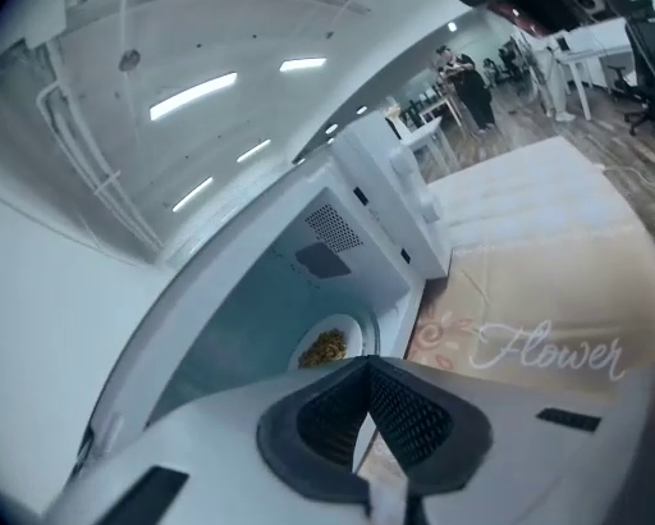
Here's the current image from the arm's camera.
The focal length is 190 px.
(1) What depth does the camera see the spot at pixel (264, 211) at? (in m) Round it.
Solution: 0.15 metres, roughly.
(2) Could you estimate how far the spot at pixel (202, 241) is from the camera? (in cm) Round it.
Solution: Looks like 12 centimetres.
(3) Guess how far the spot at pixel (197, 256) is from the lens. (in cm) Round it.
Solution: It's about 12 centimetres away.
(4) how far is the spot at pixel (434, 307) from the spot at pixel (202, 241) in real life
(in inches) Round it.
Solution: approx 11 inches
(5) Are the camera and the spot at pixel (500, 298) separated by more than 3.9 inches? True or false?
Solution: true
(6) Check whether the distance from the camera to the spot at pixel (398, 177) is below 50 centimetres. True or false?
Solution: true
